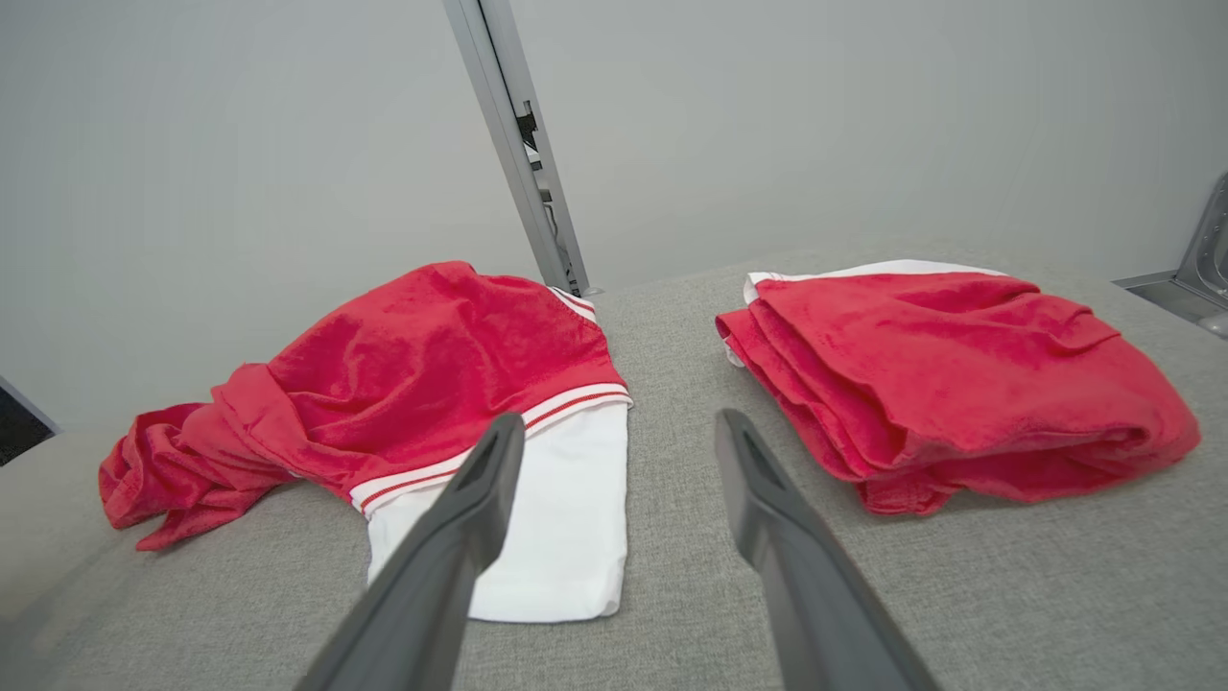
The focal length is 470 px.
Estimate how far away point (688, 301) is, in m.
0.366
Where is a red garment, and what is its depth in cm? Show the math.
Location: (462, 346)
Endpoints: (108, 515), (591, 305)
Span in pixels = sqrt((591 - 108)^2 + (515 - 305)^2) = 527 px
Physical span: about 29.2 cm
Depth = focal length * physical span / span in pixels = 470 * 29.2 / 527 = 26.0 cm
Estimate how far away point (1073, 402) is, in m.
0.153
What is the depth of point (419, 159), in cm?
60.0
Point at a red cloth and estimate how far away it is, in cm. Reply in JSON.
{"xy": [953, 382], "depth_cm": 17.3}
